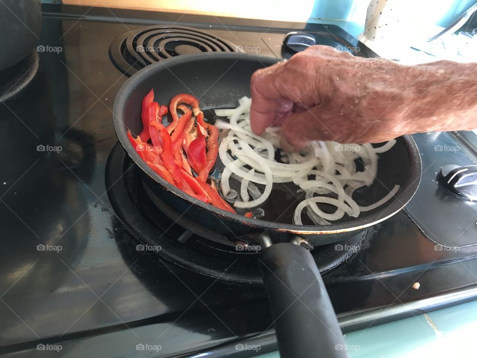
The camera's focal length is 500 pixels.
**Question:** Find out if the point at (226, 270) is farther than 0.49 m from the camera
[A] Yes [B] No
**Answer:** B

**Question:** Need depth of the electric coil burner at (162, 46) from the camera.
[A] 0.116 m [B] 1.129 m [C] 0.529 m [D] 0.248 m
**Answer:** C

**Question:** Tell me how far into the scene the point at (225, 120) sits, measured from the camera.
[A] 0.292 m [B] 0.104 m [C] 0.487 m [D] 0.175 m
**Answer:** C

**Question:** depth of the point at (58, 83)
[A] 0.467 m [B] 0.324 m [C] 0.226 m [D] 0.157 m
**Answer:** A

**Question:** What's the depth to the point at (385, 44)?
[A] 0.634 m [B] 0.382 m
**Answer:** A

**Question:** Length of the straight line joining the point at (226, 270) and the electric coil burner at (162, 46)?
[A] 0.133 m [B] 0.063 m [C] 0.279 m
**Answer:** C

